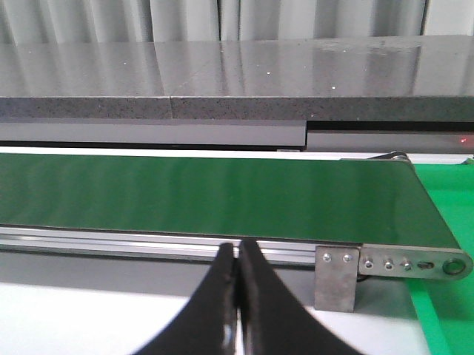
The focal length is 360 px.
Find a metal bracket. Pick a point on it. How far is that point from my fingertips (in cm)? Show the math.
Where the fingertips would meet: pixel (244, 268), depth ≈ 11.7 cm
Metal bracket: pixel (337, 276), depth ≈ 30.0 cm
Forward = object depth - fingertip depth = 30.0 - 11.7 = 18.3 cm
Right of the fingertips ≈ 8.1 cm
Down from the fingertips ≈ 5.7 cm
Straight-line distance = √(forward² + right² + down²) = √(18.3² + 8.1² + 5.7²) = 20.8 cm
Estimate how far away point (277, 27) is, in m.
1.163
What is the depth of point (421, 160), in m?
0.563
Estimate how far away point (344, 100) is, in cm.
55.0
